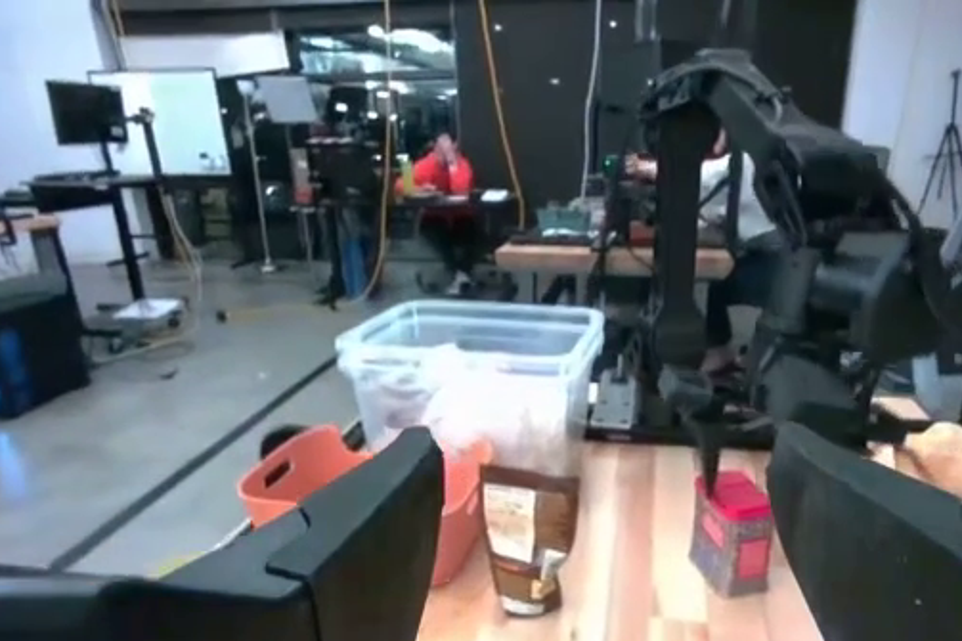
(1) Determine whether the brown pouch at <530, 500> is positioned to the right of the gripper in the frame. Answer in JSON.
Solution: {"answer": false}
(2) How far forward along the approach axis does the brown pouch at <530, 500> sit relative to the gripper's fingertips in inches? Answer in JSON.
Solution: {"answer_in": 12.4}
